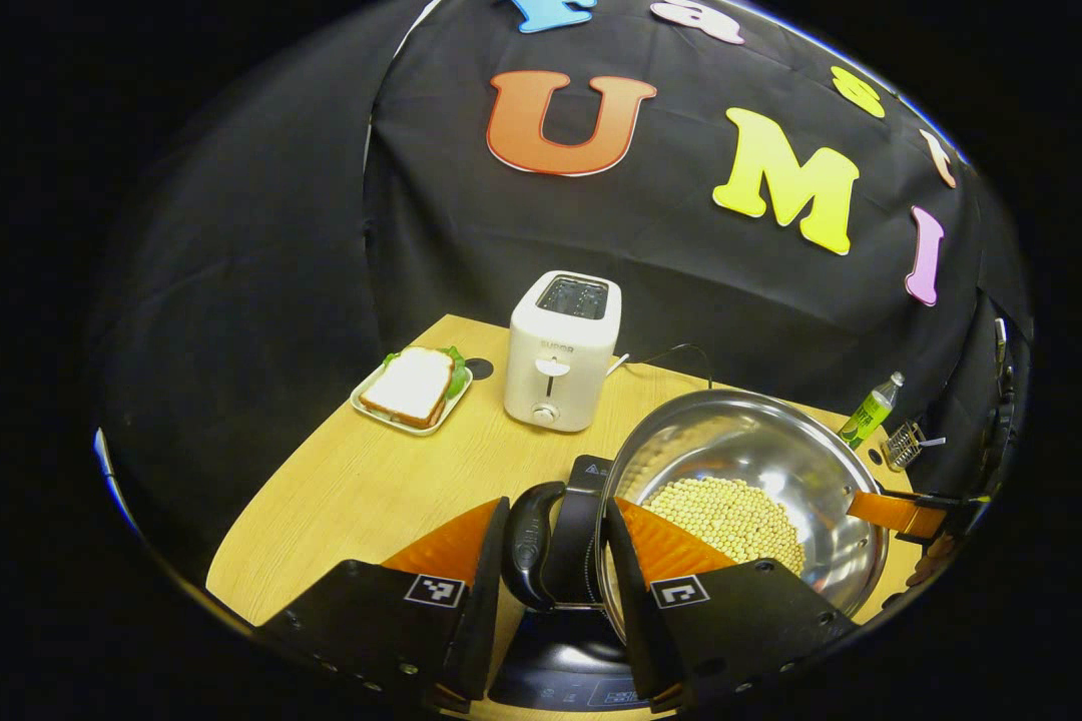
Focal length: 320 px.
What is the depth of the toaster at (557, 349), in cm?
34.7
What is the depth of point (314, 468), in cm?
26.9
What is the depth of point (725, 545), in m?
0.176
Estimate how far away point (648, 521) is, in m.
0.116
